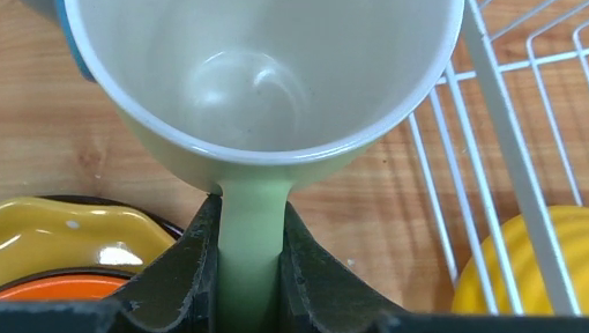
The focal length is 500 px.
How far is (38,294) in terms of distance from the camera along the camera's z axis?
0.182 m

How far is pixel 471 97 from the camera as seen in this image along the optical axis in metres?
0.288

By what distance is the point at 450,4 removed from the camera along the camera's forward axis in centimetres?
10.3

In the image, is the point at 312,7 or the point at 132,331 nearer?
the point at 132,331

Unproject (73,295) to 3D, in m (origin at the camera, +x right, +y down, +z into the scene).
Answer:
(-0.085, 0.049, 0.186)

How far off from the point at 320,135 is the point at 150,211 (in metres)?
0.123

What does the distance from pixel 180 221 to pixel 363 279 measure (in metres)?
0.097

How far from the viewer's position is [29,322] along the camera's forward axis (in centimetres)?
3.2

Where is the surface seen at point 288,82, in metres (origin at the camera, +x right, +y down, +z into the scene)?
(-0.003, -0.030, 0.176)

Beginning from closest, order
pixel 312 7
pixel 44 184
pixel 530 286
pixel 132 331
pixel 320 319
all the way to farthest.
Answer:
pixel 132 331 < pixel 320 319 < pixel 312 7 < pixel 530 286 < pixel 44 184

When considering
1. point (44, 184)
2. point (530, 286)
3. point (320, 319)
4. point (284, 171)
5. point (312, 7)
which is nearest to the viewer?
point (320, 319)

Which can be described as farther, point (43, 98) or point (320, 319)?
point (43, 98)

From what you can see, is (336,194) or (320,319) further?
(336,194)

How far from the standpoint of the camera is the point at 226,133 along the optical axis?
0.560 ft

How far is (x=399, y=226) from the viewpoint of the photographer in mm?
268

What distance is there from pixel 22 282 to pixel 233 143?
0.100 meters

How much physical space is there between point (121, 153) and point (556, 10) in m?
0.268

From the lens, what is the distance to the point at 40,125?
24.1 cm

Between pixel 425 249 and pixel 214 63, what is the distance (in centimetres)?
15.6

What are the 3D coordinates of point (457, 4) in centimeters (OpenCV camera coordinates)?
(3.3, -3.3, 10.2)

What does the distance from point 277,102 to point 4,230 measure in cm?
13.0

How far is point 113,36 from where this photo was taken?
110mm

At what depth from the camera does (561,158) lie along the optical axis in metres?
0.292
